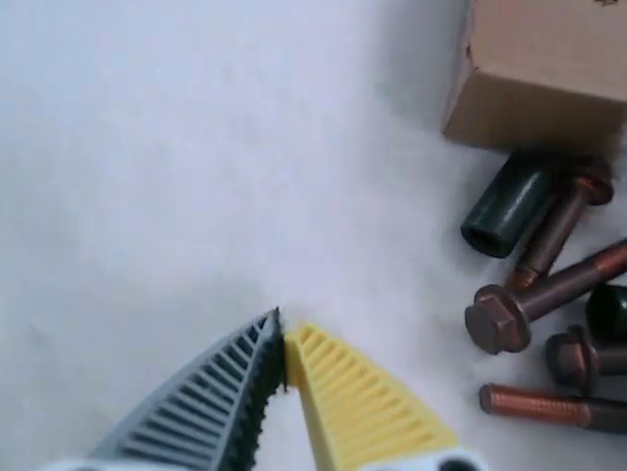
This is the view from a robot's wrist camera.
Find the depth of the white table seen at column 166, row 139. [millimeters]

Roughly 184 mm from the viewpoint.

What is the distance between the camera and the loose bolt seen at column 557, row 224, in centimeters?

That's 16.2 cm.

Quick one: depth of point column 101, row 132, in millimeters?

184 mm.

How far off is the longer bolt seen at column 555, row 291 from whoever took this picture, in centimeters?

I'd estimate 15.1 cm.

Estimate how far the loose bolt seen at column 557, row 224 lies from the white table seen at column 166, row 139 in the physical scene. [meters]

Close to 0.149 m.

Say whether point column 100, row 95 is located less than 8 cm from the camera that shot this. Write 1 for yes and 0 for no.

0

